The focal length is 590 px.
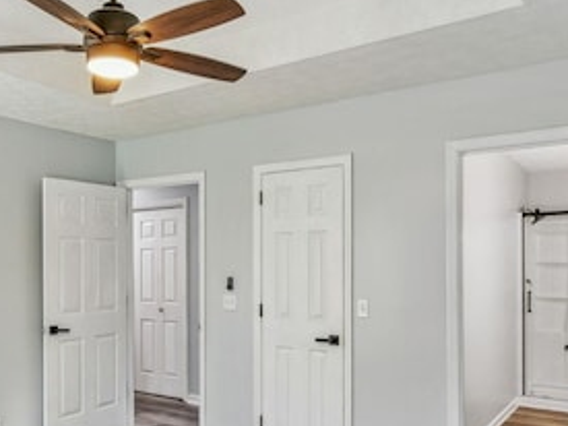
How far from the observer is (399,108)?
3.82 m

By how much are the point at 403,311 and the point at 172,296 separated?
10.7ft

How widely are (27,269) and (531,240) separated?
5109 mm

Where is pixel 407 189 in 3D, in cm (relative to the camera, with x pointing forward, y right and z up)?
(376, 72, 12)

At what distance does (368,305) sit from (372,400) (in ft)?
1.99

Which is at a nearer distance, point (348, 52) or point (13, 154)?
point (348, 52)

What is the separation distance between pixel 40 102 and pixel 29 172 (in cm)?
72

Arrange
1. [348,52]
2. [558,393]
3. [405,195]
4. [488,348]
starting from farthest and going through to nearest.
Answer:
[558,393] > [488,348] > [405,195] > [348,52]

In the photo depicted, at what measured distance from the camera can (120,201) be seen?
4888 mm

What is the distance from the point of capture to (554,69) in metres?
3.40

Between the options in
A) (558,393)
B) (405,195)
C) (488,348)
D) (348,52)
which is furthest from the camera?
(558,393)

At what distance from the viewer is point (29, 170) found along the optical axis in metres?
4.30

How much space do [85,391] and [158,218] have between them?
96.8 inches

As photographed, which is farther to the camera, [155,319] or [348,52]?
[155,319]

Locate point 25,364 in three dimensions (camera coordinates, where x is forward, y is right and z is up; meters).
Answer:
(4.13, -1.96, -1.14)

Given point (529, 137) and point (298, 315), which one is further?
point (298, 315)

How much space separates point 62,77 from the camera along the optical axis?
3.60 meters

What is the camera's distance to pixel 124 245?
491cm

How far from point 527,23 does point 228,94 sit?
167 cm

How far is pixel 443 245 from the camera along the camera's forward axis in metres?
3.61

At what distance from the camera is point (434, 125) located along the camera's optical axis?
12.1 ft

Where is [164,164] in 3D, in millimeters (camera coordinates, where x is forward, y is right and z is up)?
(4776, -994, 381)

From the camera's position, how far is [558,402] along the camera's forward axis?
6.20 m
